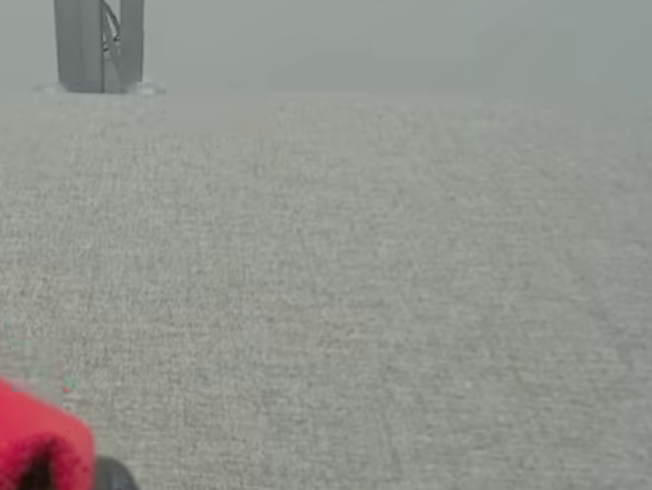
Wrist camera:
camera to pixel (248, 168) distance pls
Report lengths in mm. 299 mm
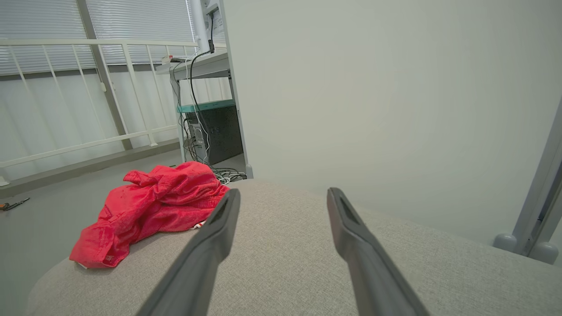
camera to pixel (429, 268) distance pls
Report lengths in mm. 258 mm
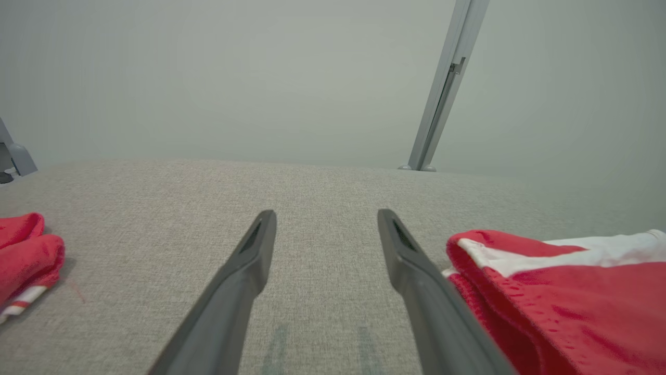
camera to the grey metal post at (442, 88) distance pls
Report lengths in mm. 581 mm
